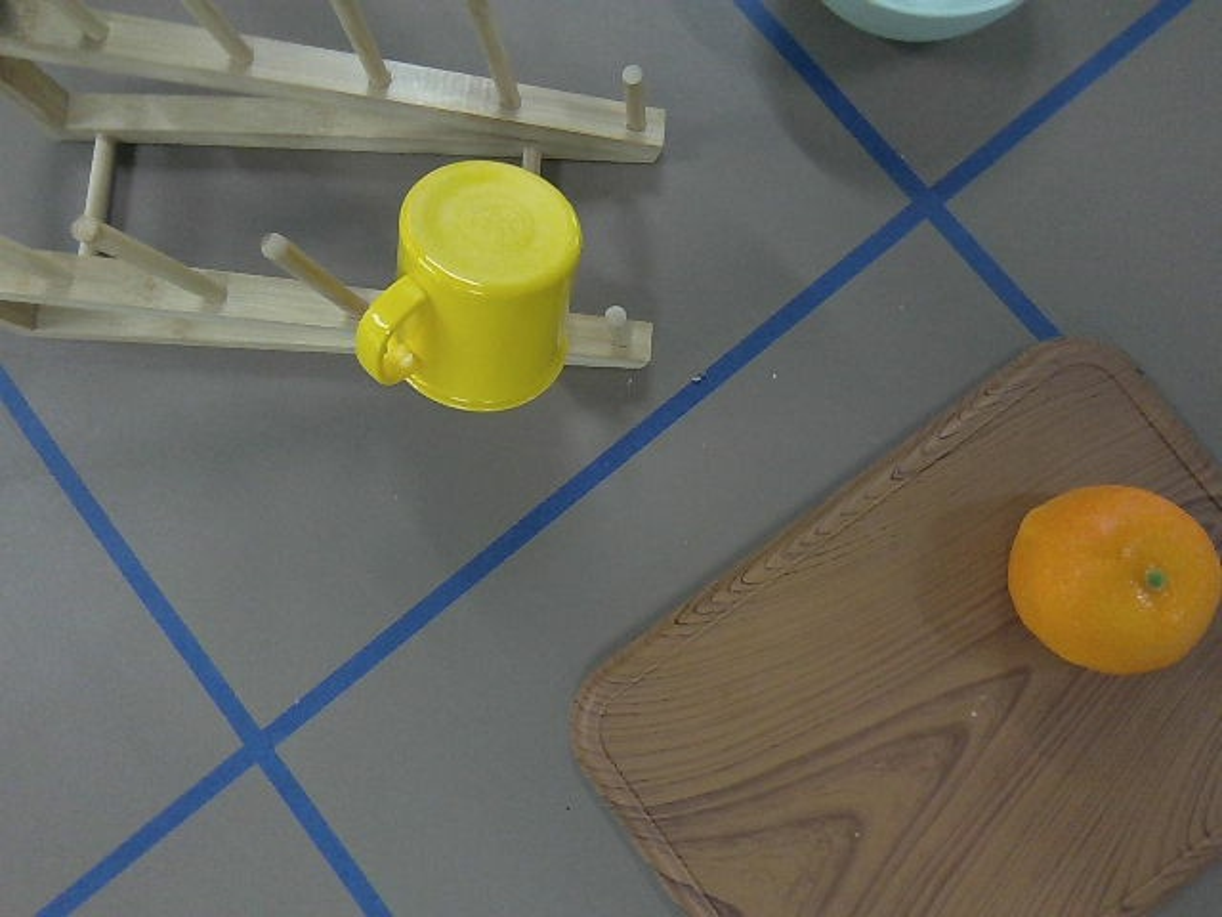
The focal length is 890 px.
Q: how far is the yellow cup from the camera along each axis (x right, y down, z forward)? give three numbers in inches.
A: [-2.0, -2.0, 12.5]
